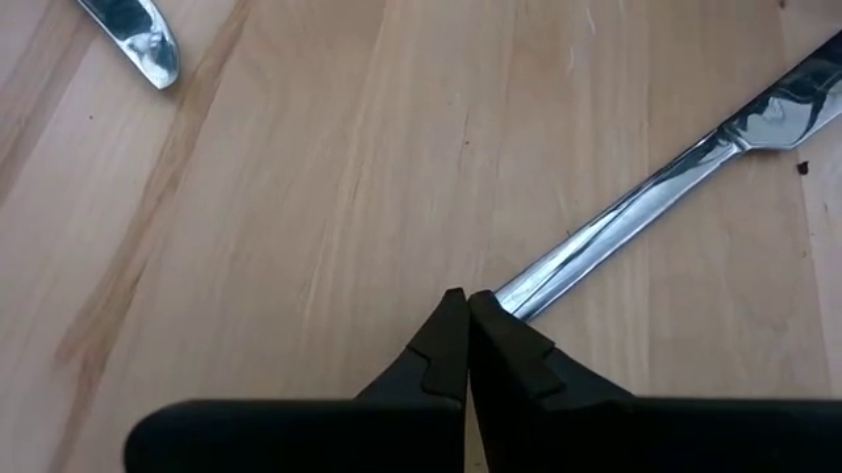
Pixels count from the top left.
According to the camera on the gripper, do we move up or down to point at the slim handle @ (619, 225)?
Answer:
up
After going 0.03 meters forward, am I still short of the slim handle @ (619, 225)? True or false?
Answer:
False
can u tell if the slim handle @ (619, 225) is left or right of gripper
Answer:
right
